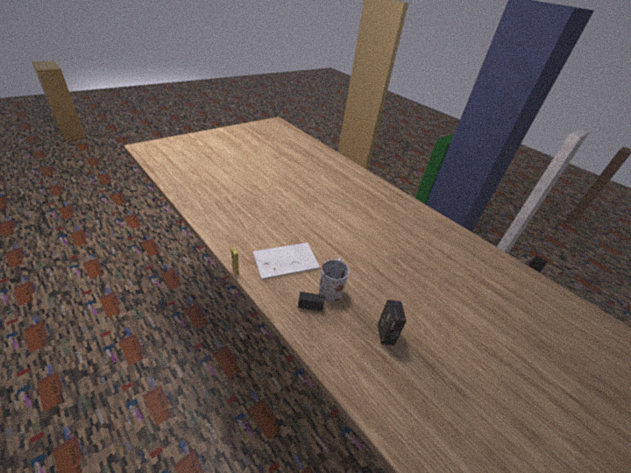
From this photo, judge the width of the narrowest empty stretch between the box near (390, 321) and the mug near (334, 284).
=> around 121 millimetres
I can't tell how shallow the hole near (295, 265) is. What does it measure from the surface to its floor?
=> around 3 millimetres
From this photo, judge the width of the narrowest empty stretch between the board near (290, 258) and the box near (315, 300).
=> around 97 millimetres
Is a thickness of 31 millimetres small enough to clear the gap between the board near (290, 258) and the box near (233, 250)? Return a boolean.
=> true
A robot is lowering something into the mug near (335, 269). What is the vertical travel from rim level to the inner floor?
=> around 90 millimetres
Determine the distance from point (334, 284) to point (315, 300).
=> around 66 millimetres
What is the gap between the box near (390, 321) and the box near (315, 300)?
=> around 151 millimetres
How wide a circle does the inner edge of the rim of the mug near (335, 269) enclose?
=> around 72 millimetres
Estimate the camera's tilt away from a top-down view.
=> around 50°
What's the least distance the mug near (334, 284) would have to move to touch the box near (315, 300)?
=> around 13 millimetres
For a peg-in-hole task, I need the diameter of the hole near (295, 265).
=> around 33 millimetres
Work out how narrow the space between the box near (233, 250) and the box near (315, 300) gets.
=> around 195 millimetres
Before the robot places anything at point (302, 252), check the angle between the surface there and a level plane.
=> around 0°
